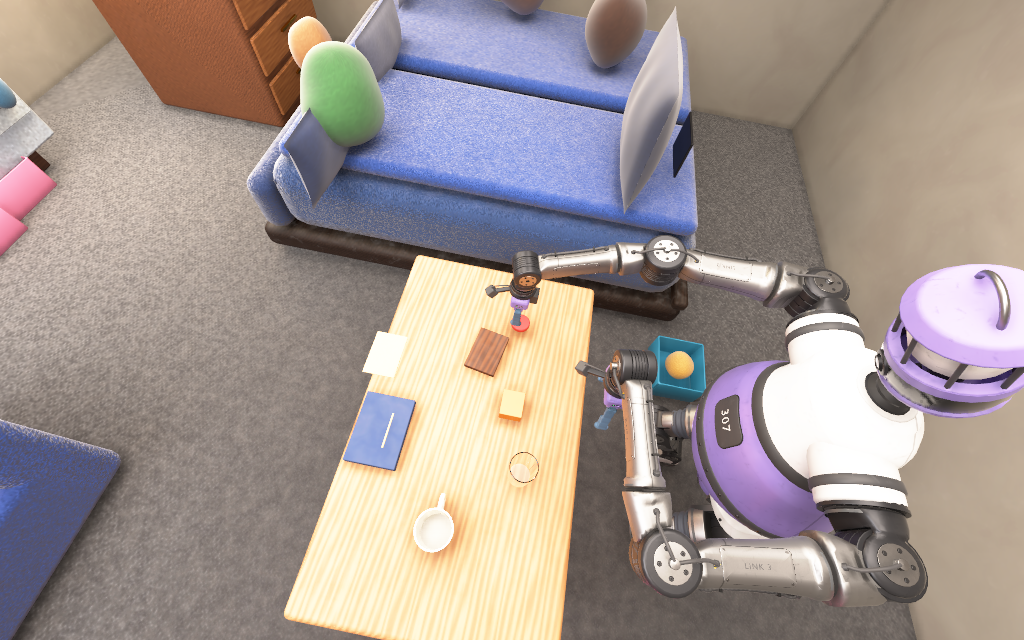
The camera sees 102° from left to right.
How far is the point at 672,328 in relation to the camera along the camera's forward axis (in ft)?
7.084

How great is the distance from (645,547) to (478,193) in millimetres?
1418

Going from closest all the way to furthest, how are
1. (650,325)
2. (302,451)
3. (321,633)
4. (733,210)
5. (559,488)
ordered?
(559,488), (321,633), (302,451), (650,325), (733,210)

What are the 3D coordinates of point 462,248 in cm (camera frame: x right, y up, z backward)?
(-22.7, 32.8, -190.3)

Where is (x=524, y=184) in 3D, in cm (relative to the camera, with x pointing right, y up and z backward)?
(5.1, 55.1, -168.7)

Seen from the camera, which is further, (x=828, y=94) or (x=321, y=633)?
(x=828, y=94)

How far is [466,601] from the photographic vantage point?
91.8cm

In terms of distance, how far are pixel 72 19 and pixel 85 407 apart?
8.804 ft

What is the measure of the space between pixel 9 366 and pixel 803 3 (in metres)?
4.441

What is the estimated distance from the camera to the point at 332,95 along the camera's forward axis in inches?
57.00

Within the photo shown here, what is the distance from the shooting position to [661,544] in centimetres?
63.9

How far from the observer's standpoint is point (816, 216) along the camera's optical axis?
2628mm

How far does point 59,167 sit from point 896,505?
3.727 m

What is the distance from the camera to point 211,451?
1682 mm

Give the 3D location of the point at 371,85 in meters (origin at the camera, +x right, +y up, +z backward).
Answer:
(-0.515, 0.859, -1.521)

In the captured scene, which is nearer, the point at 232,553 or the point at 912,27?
the point at 232,553

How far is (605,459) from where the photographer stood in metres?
1.804

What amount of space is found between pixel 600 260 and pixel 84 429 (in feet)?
7.036

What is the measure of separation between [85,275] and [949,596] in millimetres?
3882

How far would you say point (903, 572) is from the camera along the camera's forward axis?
61.1 centimetres

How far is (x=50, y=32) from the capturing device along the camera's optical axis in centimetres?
255.9

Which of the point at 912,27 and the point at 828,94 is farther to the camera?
the point at 828,94

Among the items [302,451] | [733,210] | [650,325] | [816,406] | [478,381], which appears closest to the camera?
[816,406]
